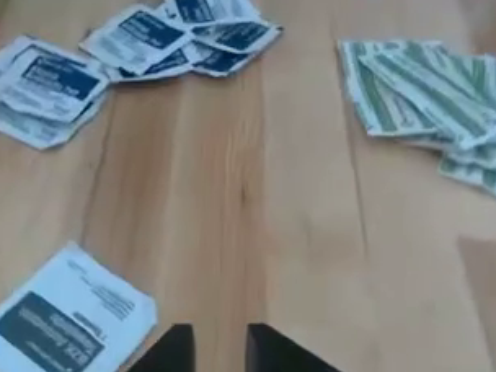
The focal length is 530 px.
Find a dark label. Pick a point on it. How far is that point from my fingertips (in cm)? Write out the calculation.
Where the fingertips would meet: pixel (224, 351), depth ≈ 11.0 cm
Dark label: pixel (35, 327), depth ≈ 19.5 cm
Ahead = object depth - fingertip depth = 19.5 - 11.0 = 8.5 cm
Right of the fingertips ≈ -6.2 cm
Down from the fingertips ≈ 0.6 cm
Total distance = √(ahead² + right² + down²) = √(8.5² + (-6.2)² + 0.6²) = 10.5 cm
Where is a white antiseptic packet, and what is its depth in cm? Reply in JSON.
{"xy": [212, 2], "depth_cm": 32.6}
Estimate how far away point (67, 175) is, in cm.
24.1
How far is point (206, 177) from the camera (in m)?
0.248
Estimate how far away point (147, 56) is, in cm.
28.9
